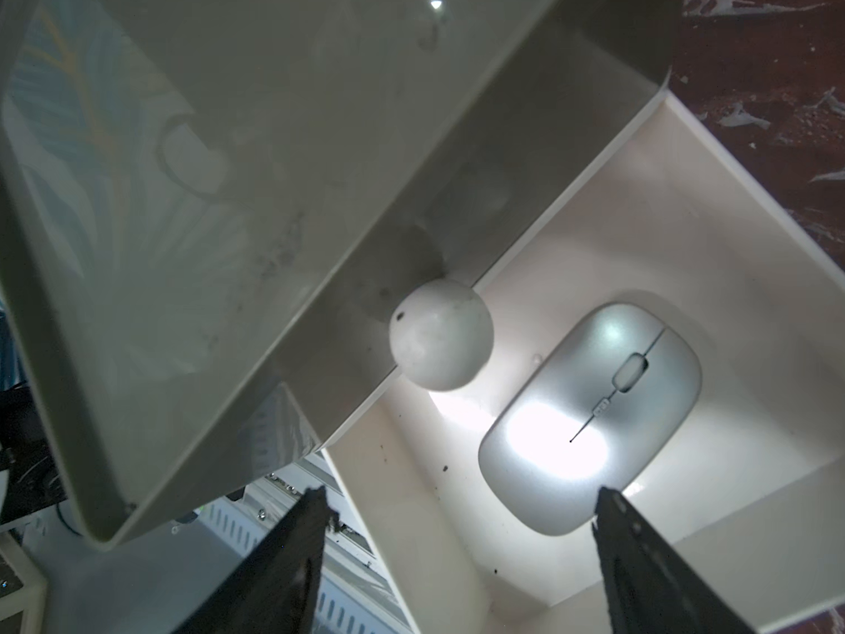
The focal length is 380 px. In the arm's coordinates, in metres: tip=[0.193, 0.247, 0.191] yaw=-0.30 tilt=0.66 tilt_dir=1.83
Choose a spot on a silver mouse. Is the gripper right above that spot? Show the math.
Silver mouse: at (592, 417)
Where the gripper would land: (535, 423)
Offset right in the image ~ 0.027 m
Offset up in the image ~ 0.005 m
Image right, in the arm's axes = (cos(yaw), sin(yaw)) = (cos(-0.30), sin(-0.30)) = (0.955, -0.296)
Image up, in the arm's axes = (-sin(yaw), cos(yaw)) = (0.296, 0.955)
Move = offset right * image right + offset up * image up = 0.027 * (0.955, -0.296) + 0.005 * (0.296, 0.955) = (0.027, -0.003) m
Target = tip + move = (0.193, 0.247) + (0.027, -0.003) = (0.220, 0.244) m
Distance to move = sqrt(0.027**2 + (-0.003)**2) = 0.027 m
Lined up (within 0.02 m)? 0.027 >= 0.02, so no
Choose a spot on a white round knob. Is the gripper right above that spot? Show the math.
White round knob: at (441, 334)
Where the gripper would land: (535, 423)
Offset right in the image ~ -0.001 m
Offset up in the image ~ 0.041 m
Image right, in the arm's axes = (cos(yaw), sin(yaw)) = (cos(-0.30), sin(-0.30)) = (0.955, -0.296)
Image up, in the arm's axes = (-sin(yaw), cos(yaw)) = (0.296, 0.955)
Move = offset right * image right + offset up * image up = -0.001 * (0.955, -0.296) + 0.041 * (0.296, 0.955) = (0.011, 0.039) m
Target = tip + move = (0.193, 0.247) + (0.011, 0.039) = (0.204, 0.286) m
Distance to move = sqrt(0.011**2 + 0.039**2) = 0.041 m
Lined up (within 0.02 m)? 0.041 >= 0.02, so no
